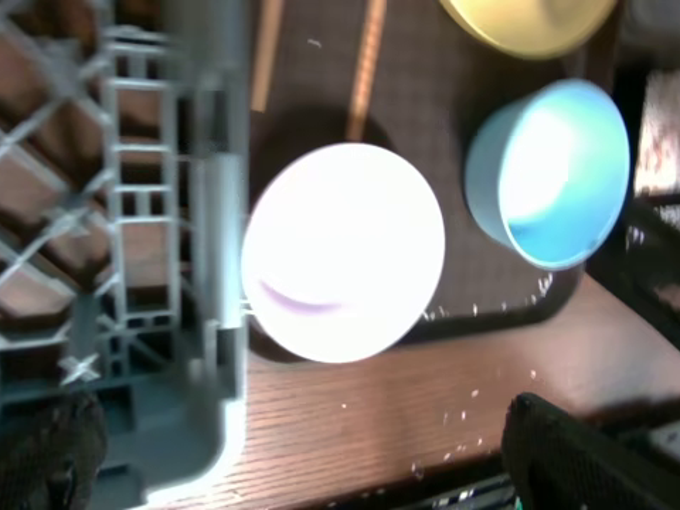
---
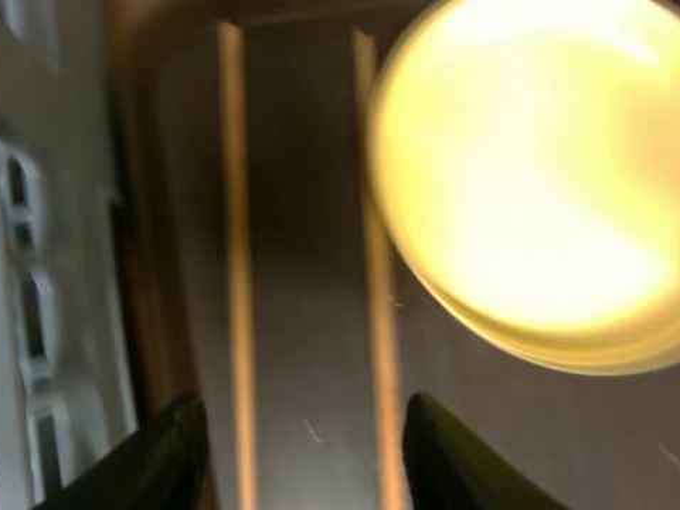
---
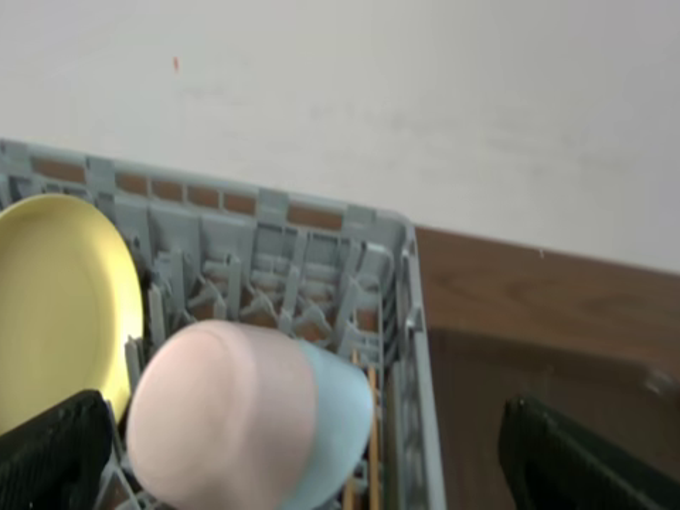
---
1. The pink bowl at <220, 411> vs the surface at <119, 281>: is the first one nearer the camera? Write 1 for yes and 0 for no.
1
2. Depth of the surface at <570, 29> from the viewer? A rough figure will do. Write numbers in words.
Fifty-one centimetres
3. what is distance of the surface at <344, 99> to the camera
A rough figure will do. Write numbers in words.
Fifty-six centimetres
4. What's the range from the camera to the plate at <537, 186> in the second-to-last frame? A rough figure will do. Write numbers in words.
Twenty-four centimetres
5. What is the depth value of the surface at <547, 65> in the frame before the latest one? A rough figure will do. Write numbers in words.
Twenty-five centimetres
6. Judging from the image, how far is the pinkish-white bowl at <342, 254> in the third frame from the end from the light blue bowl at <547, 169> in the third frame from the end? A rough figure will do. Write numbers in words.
Eighteen centimetres
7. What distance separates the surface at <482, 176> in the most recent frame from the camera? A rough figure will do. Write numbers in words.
Sixty-two centimetres
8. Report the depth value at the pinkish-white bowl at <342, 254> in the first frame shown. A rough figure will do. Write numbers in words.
Thirty centimetres
